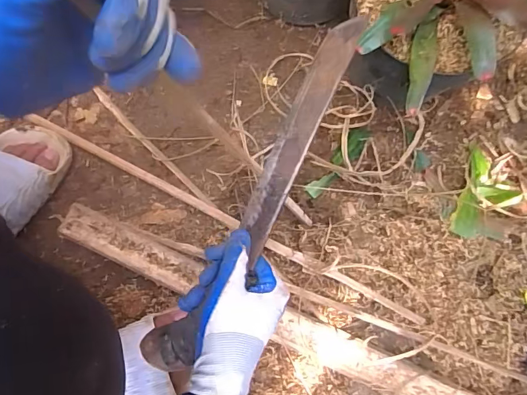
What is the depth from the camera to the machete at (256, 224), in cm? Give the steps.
Edges: (366, 22), (159, 367)
Physical span across the line of sight ~ 39.7 cm
Span in pixels = sqrt((366 - 159)**2 + (367 - 22)**2) = 402 px
Focal length ~ 420 px
Distance from the camera = focal length * physical span / span in pixels = 420 * 39.7 / 402 = 41.5 cm
